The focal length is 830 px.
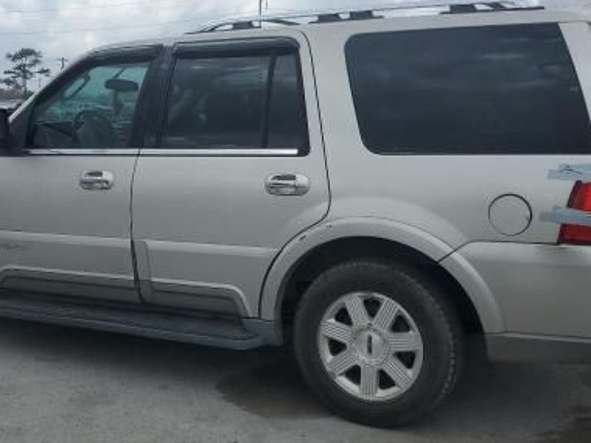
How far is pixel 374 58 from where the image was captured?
4.07 meters

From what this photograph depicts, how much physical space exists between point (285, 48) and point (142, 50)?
921 millimetres

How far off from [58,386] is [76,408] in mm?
363

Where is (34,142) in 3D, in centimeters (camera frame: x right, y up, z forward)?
(-156, 47, 494)

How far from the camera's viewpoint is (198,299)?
174 inches

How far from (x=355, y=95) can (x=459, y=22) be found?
1.93 ft

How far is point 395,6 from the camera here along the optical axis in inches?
163

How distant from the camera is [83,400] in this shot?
14.4ft

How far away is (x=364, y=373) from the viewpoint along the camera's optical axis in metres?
4.01

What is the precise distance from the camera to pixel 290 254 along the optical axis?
409cm

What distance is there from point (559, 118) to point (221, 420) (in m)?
2.15

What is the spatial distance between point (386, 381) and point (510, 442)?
0.65 meters

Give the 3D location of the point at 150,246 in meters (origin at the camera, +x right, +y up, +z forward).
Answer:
(-0.79, -0.13, 4.47)

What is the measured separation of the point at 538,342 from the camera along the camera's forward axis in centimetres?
376

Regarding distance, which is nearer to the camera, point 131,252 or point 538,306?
point 538,306

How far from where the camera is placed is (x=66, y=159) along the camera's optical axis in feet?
15.6

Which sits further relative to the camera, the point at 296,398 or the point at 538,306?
the point at 296,398

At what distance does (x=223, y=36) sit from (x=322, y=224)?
1.23 m

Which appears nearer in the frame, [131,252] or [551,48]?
[551,48]

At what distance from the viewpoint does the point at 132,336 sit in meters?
5.51

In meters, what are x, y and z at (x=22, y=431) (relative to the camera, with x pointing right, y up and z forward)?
(-1.31, -1.01, 3.95)
